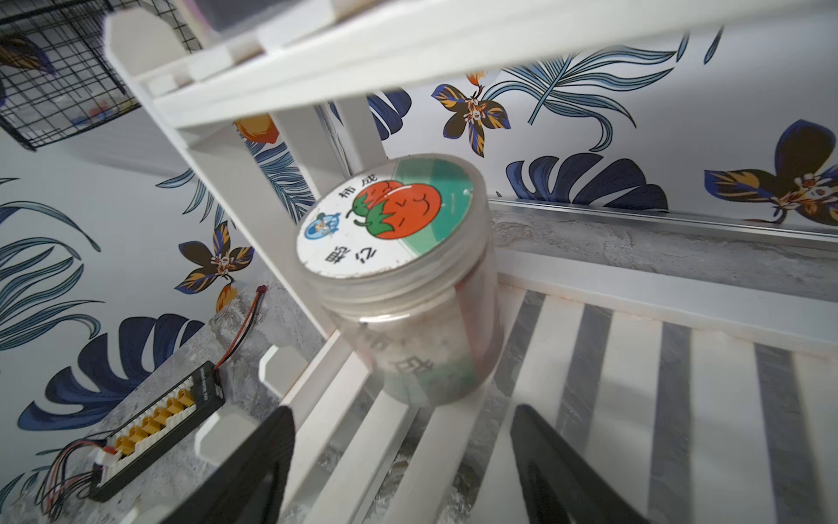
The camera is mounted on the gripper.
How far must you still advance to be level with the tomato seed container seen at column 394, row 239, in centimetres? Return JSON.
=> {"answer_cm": 3.4}
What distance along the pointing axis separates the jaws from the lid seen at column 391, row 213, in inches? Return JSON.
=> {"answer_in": 1.9}
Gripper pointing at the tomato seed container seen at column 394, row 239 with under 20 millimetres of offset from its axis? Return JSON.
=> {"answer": false}
